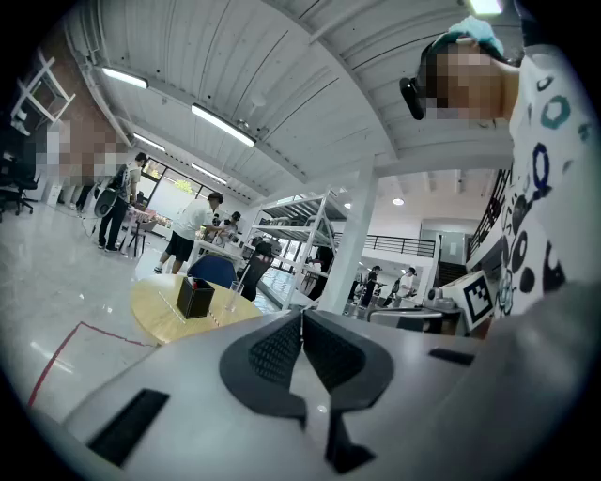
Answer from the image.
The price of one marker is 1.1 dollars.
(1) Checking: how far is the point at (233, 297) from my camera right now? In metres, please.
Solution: 0.60 meters
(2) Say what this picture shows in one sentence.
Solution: A fisheye view past a black two-fingered gripper shows a bright indoor workspace with people, a round wooden table and metal shelving.
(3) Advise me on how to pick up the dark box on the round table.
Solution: Grip it gently by two opposite sides and lift it straight up.
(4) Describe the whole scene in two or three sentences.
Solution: The view is a wide fisheye shot of a large room with a white corrugated ceiling, strip lights and a shiny pale floor marked with red tape. A black gripper is in front, with a round wooden table holding a dark box just beyond it. Several people stand around the room, and one person in a white patterned top is close by on the right.
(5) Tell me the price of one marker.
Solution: One marker costs 1.1 dollars.
